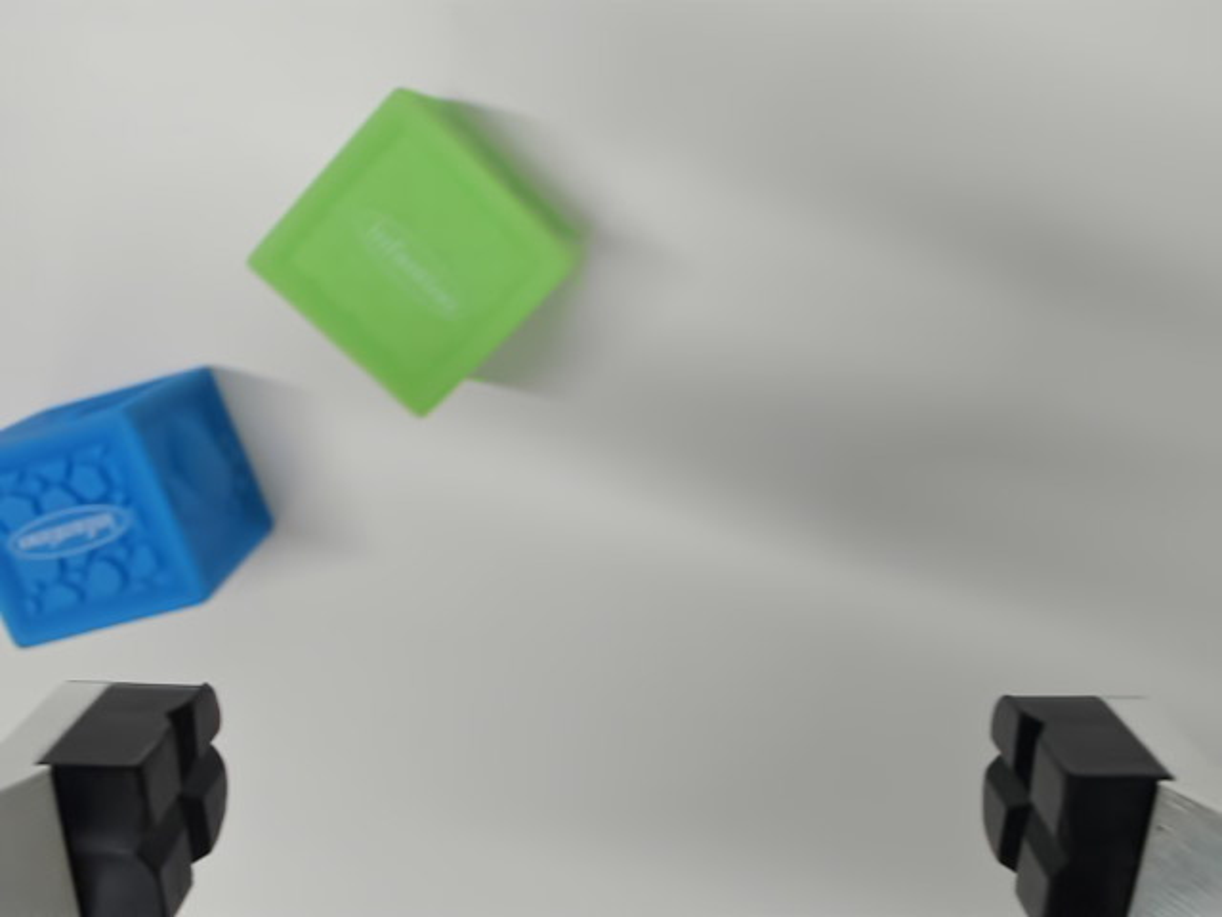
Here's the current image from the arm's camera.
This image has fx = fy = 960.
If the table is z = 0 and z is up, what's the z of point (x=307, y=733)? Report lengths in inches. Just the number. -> 0.0
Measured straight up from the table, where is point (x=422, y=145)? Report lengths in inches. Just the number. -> 2.0
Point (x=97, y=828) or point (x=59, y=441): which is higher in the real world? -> point (x=97, y=828)
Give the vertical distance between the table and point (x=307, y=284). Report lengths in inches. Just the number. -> 2.0
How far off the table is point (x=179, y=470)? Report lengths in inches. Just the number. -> 1.5
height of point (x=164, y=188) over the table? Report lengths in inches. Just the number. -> 0.0
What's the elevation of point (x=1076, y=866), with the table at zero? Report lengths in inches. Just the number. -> 7.9
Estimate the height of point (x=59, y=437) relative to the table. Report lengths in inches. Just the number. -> 1.9
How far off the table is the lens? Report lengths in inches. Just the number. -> 10.9
